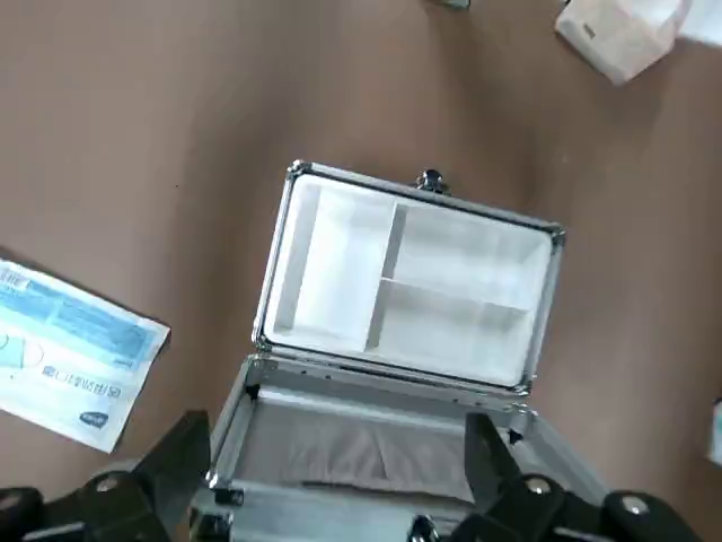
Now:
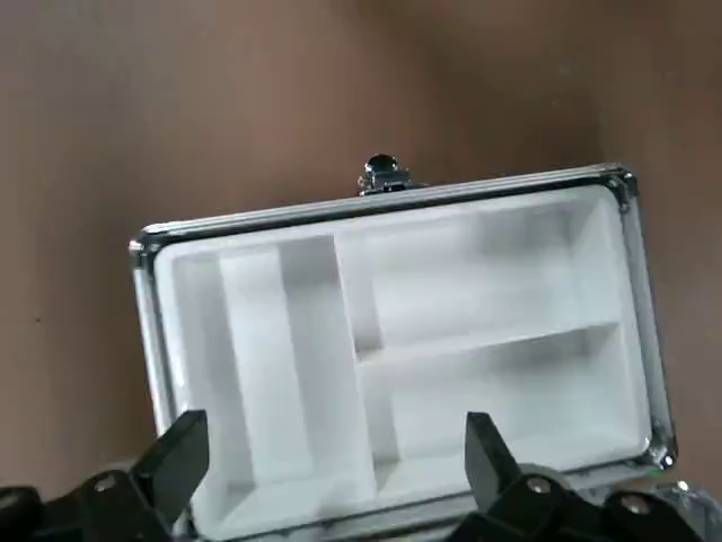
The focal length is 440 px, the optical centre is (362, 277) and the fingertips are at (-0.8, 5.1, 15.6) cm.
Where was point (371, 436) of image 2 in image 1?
[371, 323]
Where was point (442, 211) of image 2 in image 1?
[461, 215]
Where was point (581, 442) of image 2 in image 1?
[484, 370]
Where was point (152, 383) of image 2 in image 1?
[271, 253]
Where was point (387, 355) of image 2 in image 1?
[396, 280]
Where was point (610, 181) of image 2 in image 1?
[553, 232]
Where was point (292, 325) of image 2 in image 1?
[347, 245]
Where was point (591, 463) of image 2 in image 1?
[485, 381]
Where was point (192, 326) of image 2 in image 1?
[298, 225]
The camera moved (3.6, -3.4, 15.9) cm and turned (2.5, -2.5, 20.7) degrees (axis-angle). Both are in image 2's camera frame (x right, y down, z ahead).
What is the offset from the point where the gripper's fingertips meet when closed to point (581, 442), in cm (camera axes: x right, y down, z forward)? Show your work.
Match in image 1: (484, 370)
Lens distortion: small
Corrected for the turn = (484, 370) rotated by (-2.5, 2.5, -20.7) degrees = (535, 337)
Parallax in y = 337 - 442 = -105 px
Pixels from centre = 337 - 277 = 60 px
Depth = (focal length * move down - pixels from centre * move ahead) / parallax = (440 * (-3.4) - 60 * 15.9) / (-105) = (-1496 - 954) / (-105) = -2450 / (-105) = 23.3 cm
Right of the camera = (x - centre x) * depth / focal length = (581 - 362) * 23.3 / 440 = 11.6 cm
Down from the camera = (y - centre y) * depth / focal length = (442 - 277) * 23.3 / 440 = 8.7 cm
From the fingertips = (right, down, depth) - fingertips = (11.6, 8.7, 23.3) - (-0.8, 5.1, 15.6) = (12.4, 3.6, 7.7) cm
Between the fingers? no
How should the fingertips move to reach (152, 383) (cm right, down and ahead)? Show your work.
Match in image 1: (271, 253)
Lens distortion: small
Corrected for the turn = (271, 253) rotated by (-2.5, 2.5, -20.7) degrees = (291, 302)
Parallax in x = 291 - 152 = 139 px
Pixels from centre = 291 - 362 = -71 px
Depth = (focal length * move right - pixels from centre * move ahead) / parallax = (440 * 3.6 - (-71) * 15.9) / 139 = (1584 - (-1128.9)) / 139 = 2712.9 / 139 = 19.5 cm
Right of the camera = (x - centre x) * depth / focal length = (152 - 362) * 19.5 / 440 = -9.3 cm
Down from the camera = (y - centre y) * depth / focal length = (383 - 277) * 19.5 / 440 = 4.7 cm
From the fingertips = (right, down, depth) - fingertips = (-9.3, 4.7, 19.5) - (-0.8, 5.1, 15.6) = (-8.5, -0.4, 3.9) cm
Between the fingers? no
